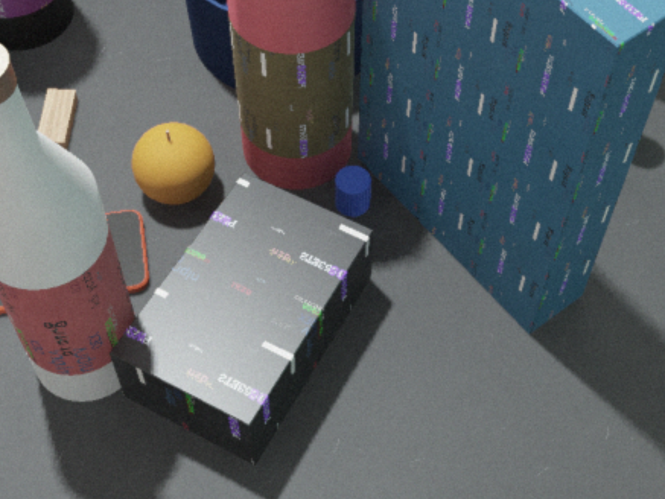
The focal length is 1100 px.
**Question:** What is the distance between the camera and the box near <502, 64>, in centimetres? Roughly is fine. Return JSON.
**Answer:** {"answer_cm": 63}

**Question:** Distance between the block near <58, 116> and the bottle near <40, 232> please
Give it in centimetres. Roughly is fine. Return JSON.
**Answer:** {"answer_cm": 31}

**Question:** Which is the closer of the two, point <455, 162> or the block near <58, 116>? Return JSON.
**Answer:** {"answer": "point <455, 162>"}

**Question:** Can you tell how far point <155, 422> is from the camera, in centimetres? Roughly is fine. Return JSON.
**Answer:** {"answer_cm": 76}

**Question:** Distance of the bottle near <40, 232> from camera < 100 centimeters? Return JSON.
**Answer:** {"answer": true}

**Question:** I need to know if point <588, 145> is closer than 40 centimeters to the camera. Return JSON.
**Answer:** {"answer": false}

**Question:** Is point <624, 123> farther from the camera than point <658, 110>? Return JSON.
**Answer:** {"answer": false}

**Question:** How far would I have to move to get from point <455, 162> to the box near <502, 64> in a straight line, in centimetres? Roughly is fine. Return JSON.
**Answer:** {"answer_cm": 12}

